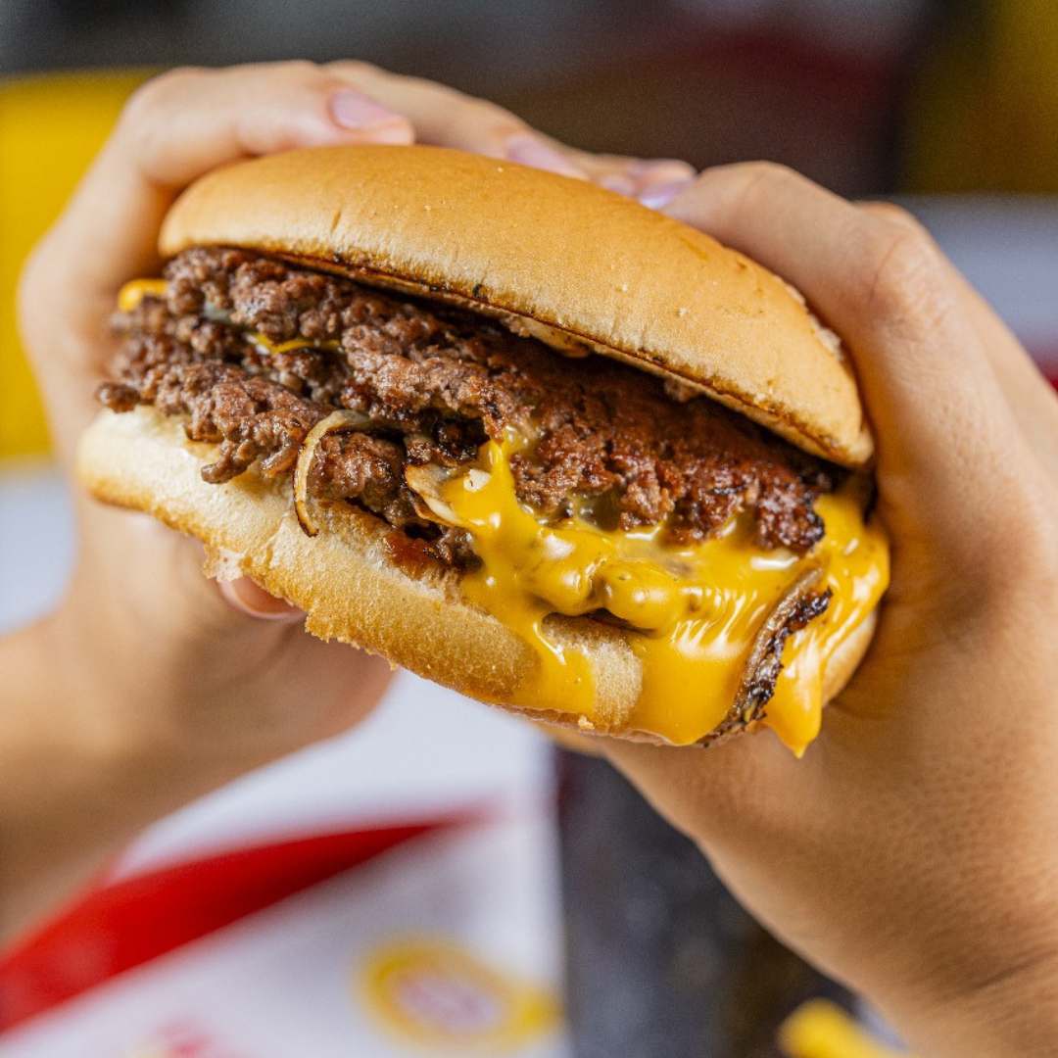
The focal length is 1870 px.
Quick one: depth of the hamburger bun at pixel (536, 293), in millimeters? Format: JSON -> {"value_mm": 239}
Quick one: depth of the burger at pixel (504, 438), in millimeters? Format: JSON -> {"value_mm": 248}
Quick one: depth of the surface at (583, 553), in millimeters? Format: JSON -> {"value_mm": 247}
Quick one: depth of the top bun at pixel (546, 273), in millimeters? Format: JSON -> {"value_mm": 240}
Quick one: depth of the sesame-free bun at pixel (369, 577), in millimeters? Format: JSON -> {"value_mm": 245}
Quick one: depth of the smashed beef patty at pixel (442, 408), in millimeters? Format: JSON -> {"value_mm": 252}
